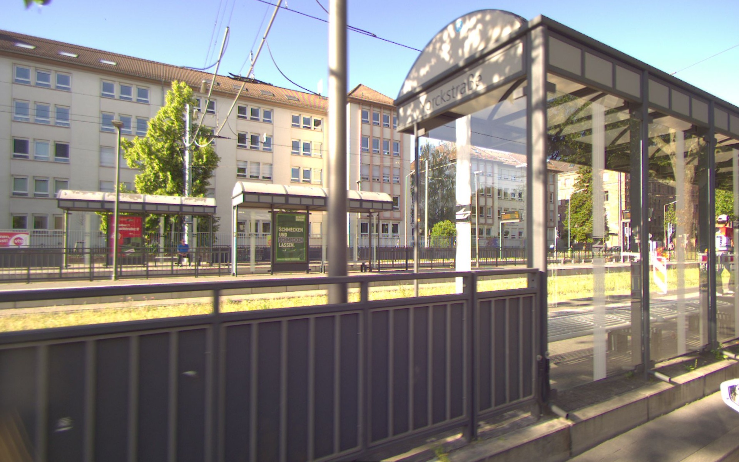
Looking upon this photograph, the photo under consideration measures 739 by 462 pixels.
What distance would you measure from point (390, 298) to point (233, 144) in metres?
38.8

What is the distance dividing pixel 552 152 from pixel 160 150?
106ft

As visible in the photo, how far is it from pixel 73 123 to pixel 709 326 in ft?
151

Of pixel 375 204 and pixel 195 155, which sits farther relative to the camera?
pixel 195 155

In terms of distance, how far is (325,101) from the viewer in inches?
76.4

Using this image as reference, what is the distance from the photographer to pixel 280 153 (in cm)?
4546

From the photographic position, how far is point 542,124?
273cm

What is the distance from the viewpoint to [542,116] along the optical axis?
8.87 ft

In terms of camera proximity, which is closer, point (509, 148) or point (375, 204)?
point (509, 148)

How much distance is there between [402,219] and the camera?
1866 inches

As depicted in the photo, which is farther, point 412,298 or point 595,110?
point 412,298

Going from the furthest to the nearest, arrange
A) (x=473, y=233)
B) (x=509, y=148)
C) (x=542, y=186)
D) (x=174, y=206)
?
(x=473, y=233)
(x=174, y=206)
(x=509, y=148)
(x=542, y=186)

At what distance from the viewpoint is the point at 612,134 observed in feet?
19.9

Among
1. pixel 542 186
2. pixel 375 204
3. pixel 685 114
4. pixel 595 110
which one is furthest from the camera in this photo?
pixel 375 204

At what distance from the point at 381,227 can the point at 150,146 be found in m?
30.1

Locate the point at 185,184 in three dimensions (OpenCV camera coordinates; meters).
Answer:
(-14.89, -3.81, 30.27)

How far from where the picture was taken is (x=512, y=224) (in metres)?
65.8

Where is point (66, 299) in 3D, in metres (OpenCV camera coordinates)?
(-6.98, 1.45, 8.65)

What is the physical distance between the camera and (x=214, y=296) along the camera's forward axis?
9840 millimetres

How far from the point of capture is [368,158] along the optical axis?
1767 inches

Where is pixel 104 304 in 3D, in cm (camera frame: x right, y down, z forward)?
(-582, 147, 824)

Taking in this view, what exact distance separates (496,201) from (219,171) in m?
43.9

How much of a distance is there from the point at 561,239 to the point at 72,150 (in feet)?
224
